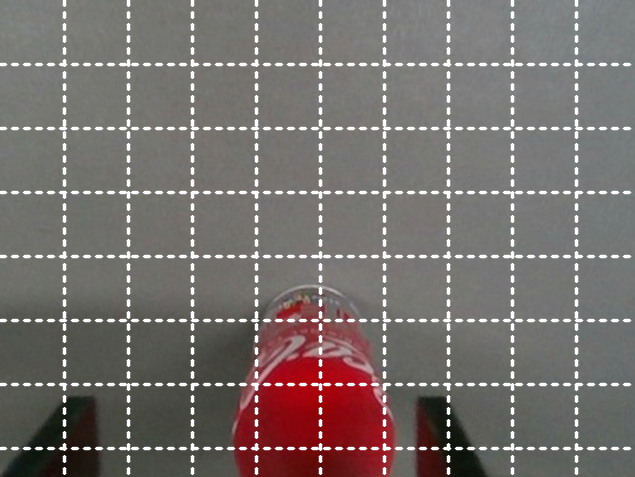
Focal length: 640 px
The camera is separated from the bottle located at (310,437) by 17.8 centimeters.
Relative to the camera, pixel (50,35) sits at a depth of 29.1 centimeters.
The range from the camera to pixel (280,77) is 29.7 centimeters.
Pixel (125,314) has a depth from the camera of 31.2 centimeters.
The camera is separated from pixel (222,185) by 30.4 centimeters.
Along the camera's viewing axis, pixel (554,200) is 30.9 centimeters out.
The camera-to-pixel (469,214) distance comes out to 30.9 centimeters.
